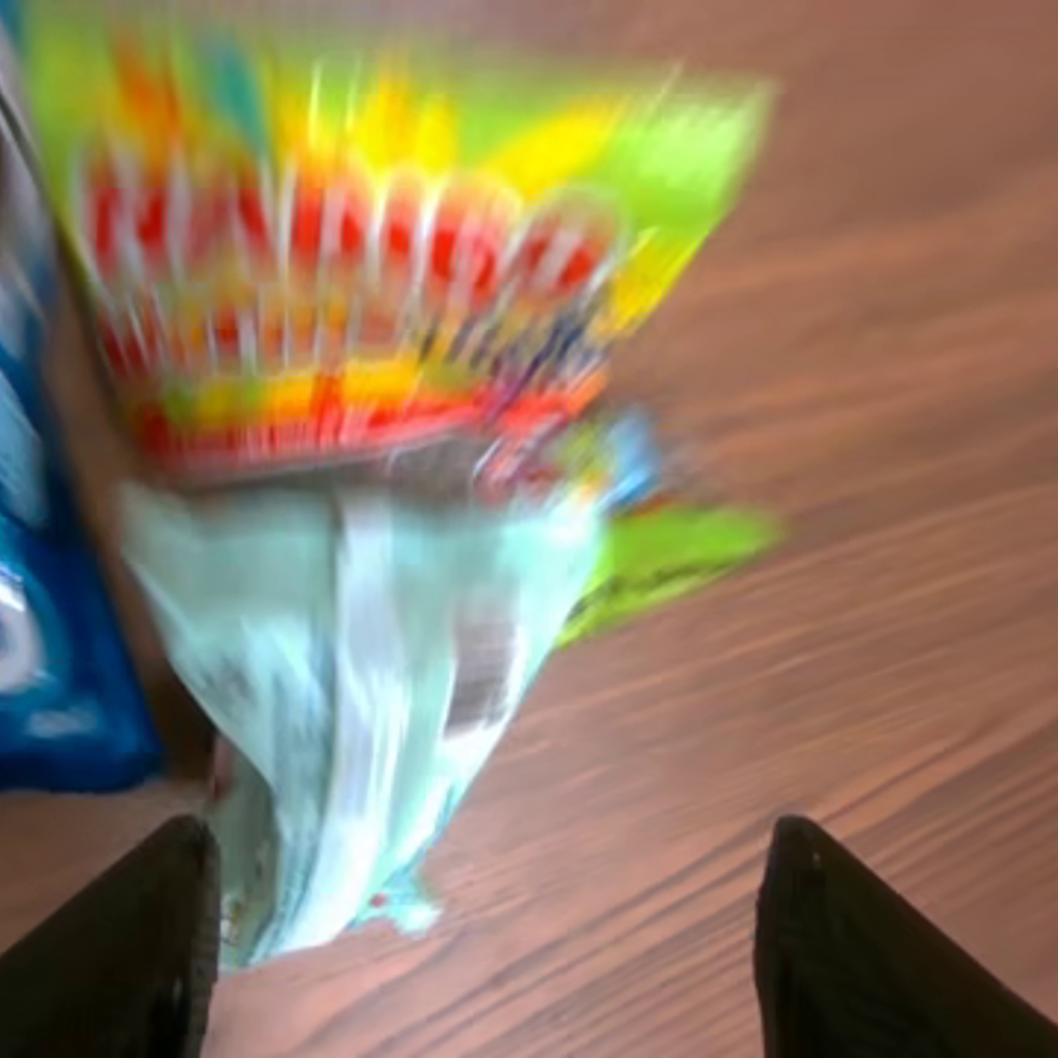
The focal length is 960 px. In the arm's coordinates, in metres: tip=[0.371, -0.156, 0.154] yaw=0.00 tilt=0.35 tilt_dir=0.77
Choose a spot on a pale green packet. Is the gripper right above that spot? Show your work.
Pale green packet: at (360, 612)
Going straight down, the gripper lands at: (334, 576)
Gap right in the image ≈ 0.006 m
Gap up in the image ≈ -0.008 m
Image right, in the arm's axes = (cos(yaw), sin(yaw)) = (cos(0.00), sin(0.00)) = (1.000, 0.000)
Image up, in the arm's axes = (-sin(yaw), cos(yaw)) = (0.000, 1.000)
Move = gap right * image right + gap up * image up = 0.006 * (1.000, 0.000) + (-0.008) * (0.000, 1.000) = (0.006, -0.008) m
New position = tip + move = (0.371, -0.156) + (0.006, -0.008) = (0.377, -0.164) m
Distance to move = sqrt(0.006^2 + (-0.008)^2) = 0.010 m
Lined up (within 0.02 m)? 0.010 < 0.02, so yes
